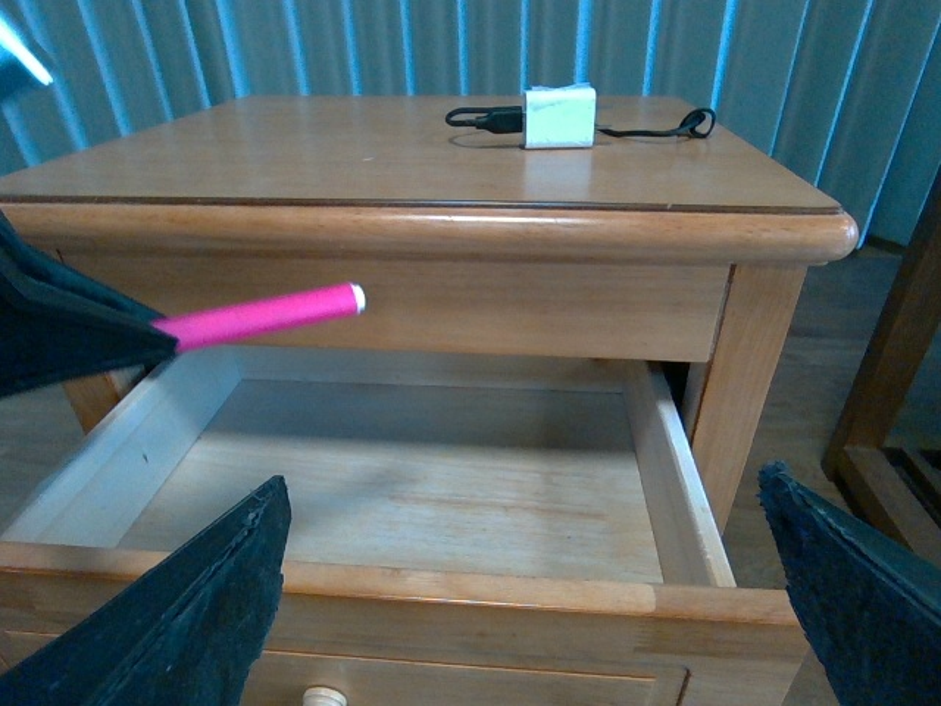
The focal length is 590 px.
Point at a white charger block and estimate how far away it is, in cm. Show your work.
Location: (560, 113)
Edge pixels: (525, 116), (594, 116)
Size in the image = 594 - 525 = 69 px
Actual size ≈ 4.7 cm
Depth = focal length × actual size / size in the image = 590 × 4.7 / 69 = 40.2 cm
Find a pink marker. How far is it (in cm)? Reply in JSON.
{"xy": [194, 337], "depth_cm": 19.1}
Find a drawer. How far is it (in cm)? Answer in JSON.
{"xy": [505, 528], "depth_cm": 38.4}
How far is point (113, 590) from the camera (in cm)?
23.9
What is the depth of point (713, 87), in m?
1.497
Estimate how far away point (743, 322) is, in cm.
31.7
